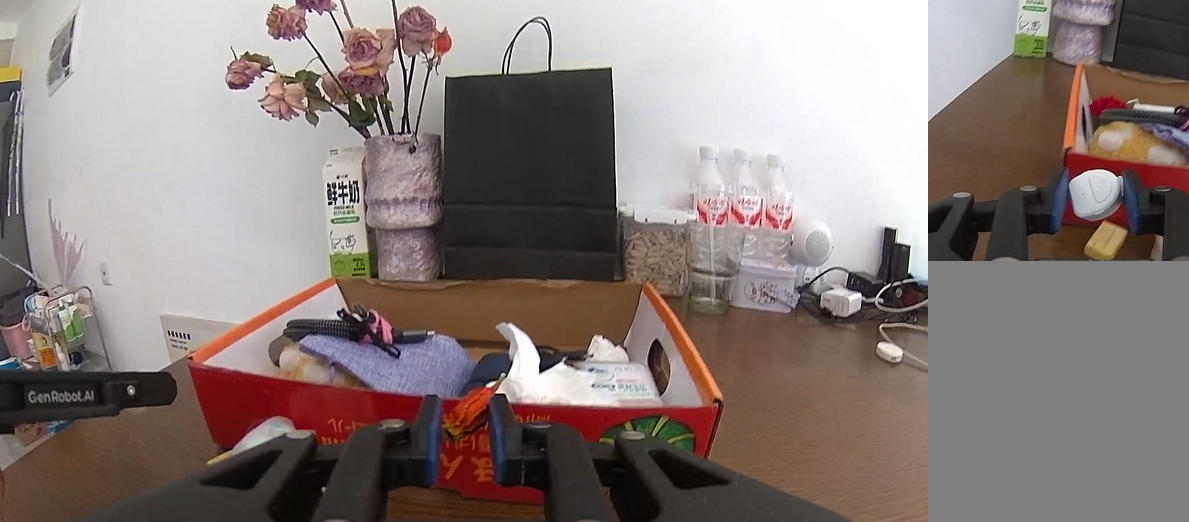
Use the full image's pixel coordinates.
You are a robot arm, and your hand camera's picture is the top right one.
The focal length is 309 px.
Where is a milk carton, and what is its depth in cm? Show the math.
Pixel: (1033, 5)
Opposite edges: (1018, 2), (1052, 6)
Span in the image = √((1052 - 1018)² + (6 - 2)²) = 34 px
Physical span ≈ 7.2 cm
Depth = focal length × physical span / span in the image = 309 × 7.2 / 34 = 65.4 cm
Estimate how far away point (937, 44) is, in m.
0.774
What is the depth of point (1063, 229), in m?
0.231
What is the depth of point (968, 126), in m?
0.354
